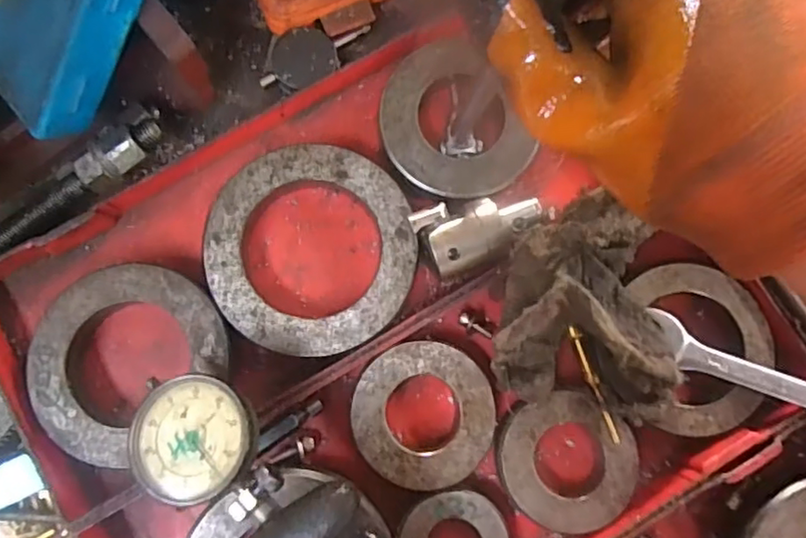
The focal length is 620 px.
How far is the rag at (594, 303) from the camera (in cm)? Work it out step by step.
Edge pixels: (612, 197), (612, 398)
Actual size ~ 10.8 cm
Apparent size = 398 - 197 = 201 px
Distance = focal length * actual size / apparent size = 620 * 10.8 / 201 = 33.3 cm
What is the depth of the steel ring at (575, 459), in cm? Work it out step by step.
Edge pixels: (567, 389), (567, 535)
Actual size ~ 8.1 cm
Apparent size = 535 - 389 = 146 px
Distance = focal length * actual size / apparent size = 620 * 8.1 / 146 = 34.4 cm
